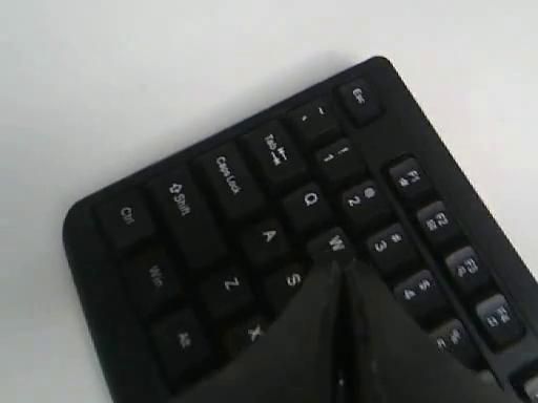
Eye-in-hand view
Along where the gripper points, the separation between its tips and the keyboard at 232,191 is 7.3 centimetres.
Relative to the jaws, the side-to-side position of the keyboard at 232,191 is 3.8 centimetres left.
From the hand camera's perspective, the keyboard at 232,191 is offset from the gripper centerline by 0.5 centimetres up.
